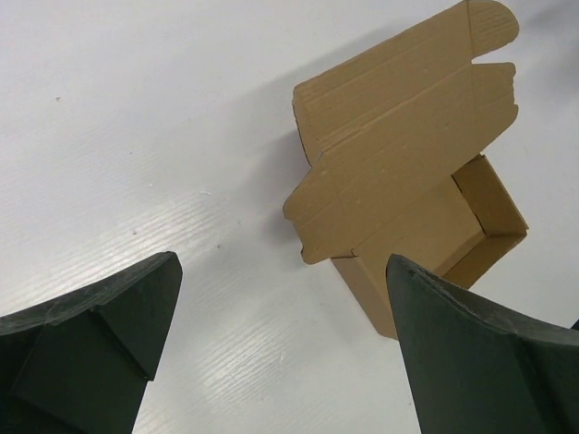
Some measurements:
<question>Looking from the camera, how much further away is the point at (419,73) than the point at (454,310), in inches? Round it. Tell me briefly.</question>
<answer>Roughly 8 inches farther from the camera.</answer>
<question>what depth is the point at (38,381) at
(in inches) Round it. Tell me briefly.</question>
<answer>About 3 inches from the camera.</answer>
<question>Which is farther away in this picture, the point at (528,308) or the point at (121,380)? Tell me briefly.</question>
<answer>Probably the point at (528,308).</answer>
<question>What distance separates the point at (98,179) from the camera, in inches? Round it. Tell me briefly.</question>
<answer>It's 12 inches away.</answer>
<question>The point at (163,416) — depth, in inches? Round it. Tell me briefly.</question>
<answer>Close to 11 inches.</answer>
